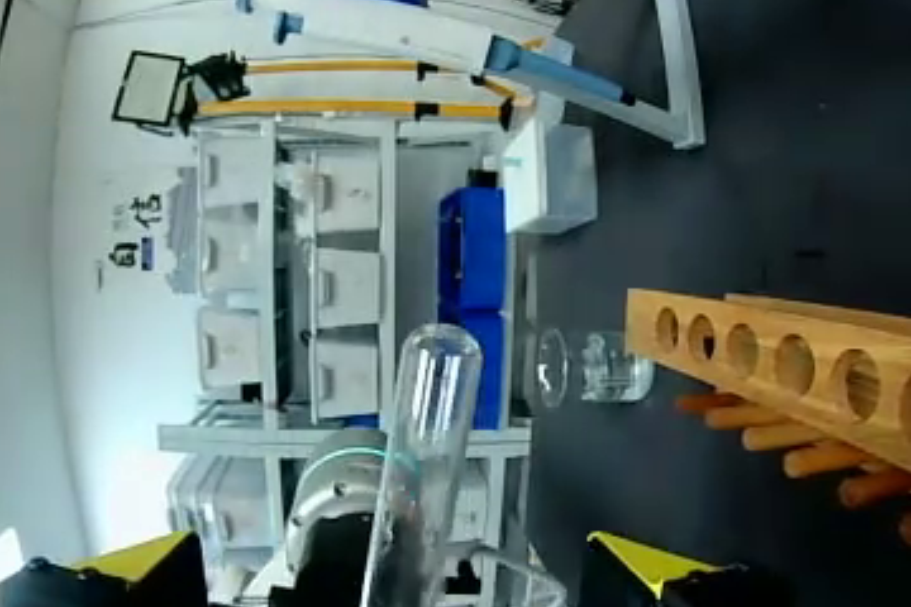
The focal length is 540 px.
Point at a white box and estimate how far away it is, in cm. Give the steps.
Pixel: (347, 279)
Edges: (346, 251), (346, 324)
Size in pixels = 324 − 251 = 73 px
Physical size ≈ 24.3 cm
Depth = focal length × physical size / size in pixels = 540 × 24.3 / 73 = 179.8 cm
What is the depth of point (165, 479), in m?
2.463
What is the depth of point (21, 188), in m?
1.959
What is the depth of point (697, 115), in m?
0.296
